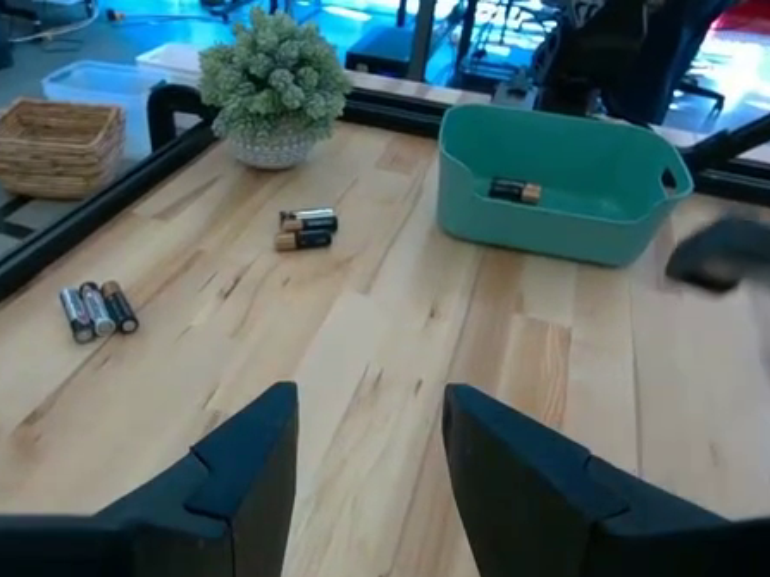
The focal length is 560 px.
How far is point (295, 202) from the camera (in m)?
0.545
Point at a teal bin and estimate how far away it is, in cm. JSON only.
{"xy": [607, 171], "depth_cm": 55.0}
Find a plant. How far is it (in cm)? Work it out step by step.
Location: (274, 83)
Edges: (202, 73), (343, 73)
Span in the image = 343 − 202 = 141 px
Actual span ≈ 13.6 cm
Depth = focal length × actual span ÷ span in the image = 560 × 13.6 ÷ 141 = 54.0 cm
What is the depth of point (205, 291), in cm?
43.4
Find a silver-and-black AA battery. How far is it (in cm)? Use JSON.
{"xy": [74, 309], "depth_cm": 39.1}
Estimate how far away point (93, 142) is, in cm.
202.1
